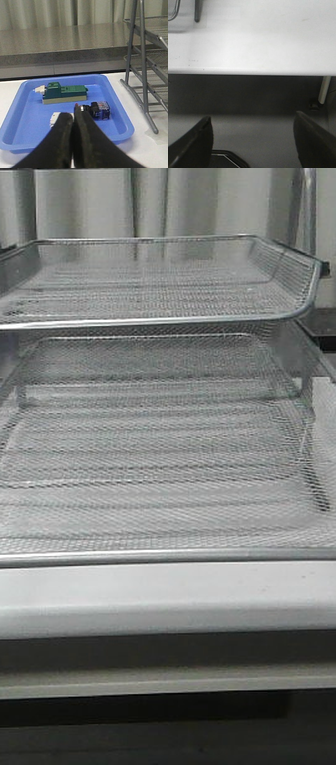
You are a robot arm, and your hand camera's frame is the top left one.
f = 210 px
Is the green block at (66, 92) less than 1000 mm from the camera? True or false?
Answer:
True.
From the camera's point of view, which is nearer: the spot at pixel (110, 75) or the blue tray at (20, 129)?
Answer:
The blue tray at (20, 129).
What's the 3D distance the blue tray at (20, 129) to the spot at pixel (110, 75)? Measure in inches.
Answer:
15.1 in.
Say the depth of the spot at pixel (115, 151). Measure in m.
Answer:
0.079 m.
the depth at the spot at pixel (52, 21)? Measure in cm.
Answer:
118.4 cm.
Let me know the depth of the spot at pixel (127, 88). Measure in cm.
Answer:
61.4 cm.
